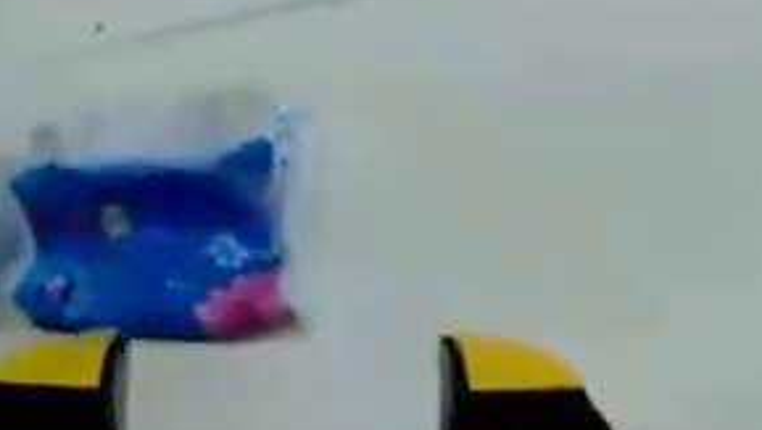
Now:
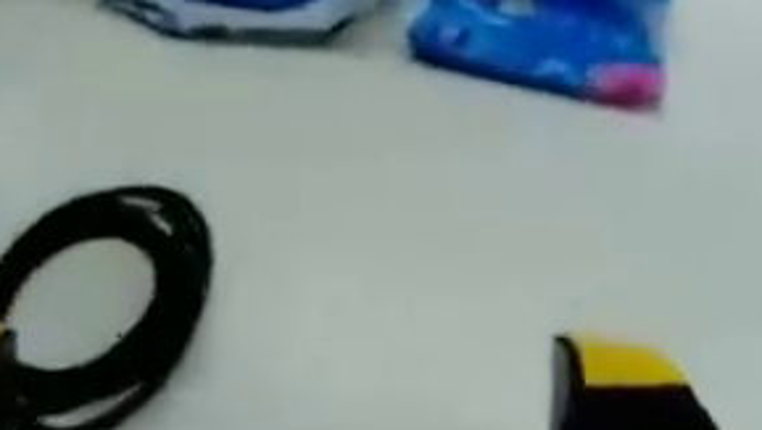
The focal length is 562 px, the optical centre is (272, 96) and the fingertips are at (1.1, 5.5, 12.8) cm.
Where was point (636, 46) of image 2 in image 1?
[250, 245]
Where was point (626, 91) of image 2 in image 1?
[241, 318]
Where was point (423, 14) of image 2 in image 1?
[31, 268]
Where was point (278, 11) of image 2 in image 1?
out of view
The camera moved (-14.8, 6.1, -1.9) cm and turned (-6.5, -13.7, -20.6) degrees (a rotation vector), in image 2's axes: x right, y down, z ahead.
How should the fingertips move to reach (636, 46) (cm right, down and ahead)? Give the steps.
In image 1: (250, 245)
Lens distortion: too large to triangulate
Depth by eye: about 22.8 cm
Right of the camera: about 17.5 cm
Down from the camera: about -2.4 cm
Offset = (right, down, depth) - fingertips = (17.5, -2.4, 22.8) - (1.1, 5.5, 12.8) = (16.4, -7.9, 10.0) cm
Between the fingers? no
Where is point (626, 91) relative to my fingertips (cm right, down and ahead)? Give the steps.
In image 1: (241, 318)
Lens distortion: too large to triangulate
Depth by eye: about 21.8 cm
Right of the camera: about 16.0 cm
Down from the camera: about -0.2 cm
Offset = (right, down, depth) - fingertips = (16.0, -0.2, 21.8) - (1.1, 5.5, 12.8) = (14.9, -5.7, 9.0) cm
Between the fingers? no
